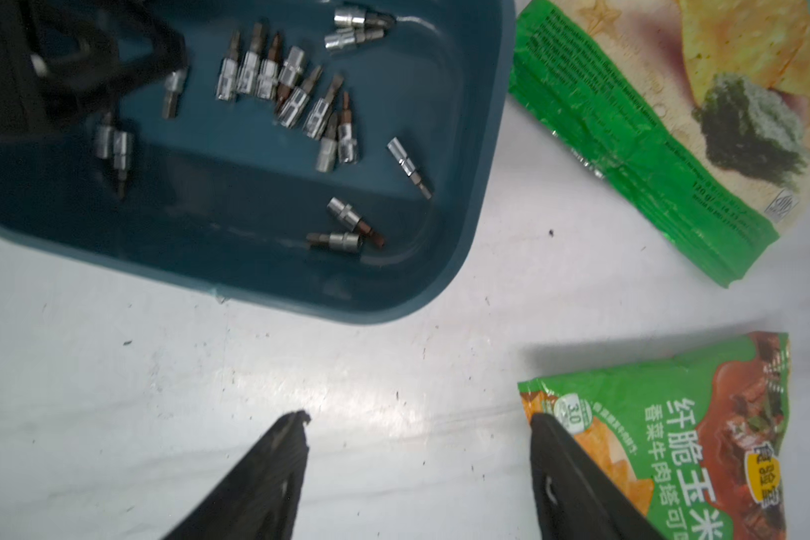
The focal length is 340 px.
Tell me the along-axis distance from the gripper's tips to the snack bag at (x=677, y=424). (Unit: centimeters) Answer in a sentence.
Along the gripper's pointing direction, the snack bag at (x=677, y=424) lies ahead of the fingertips by 6.3 centimeters.
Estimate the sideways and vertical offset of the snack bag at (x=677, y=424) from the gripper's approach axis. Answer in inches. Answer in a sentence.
The alignment correction needed for the snack bag at (x=677, y=424) in gripper coordinates is 5.6 inches right and 3.2 inches down.
